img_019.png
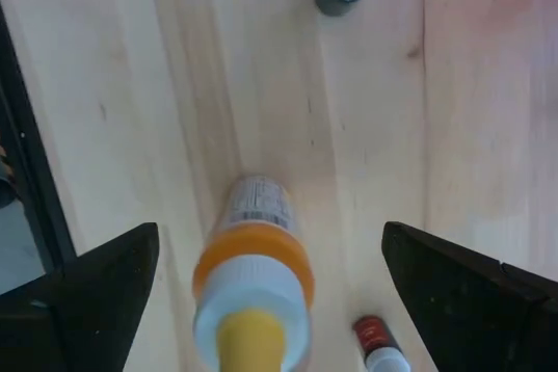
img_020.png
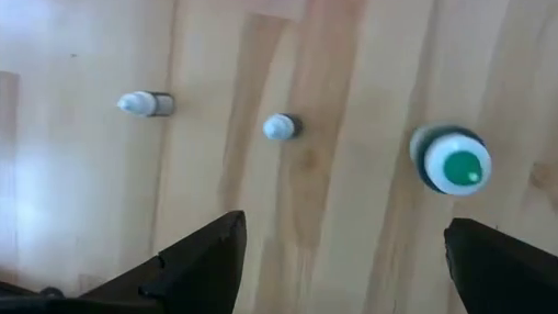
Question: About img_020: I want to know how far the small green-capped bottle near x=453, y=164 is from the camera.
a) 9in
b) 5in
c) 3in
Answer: b

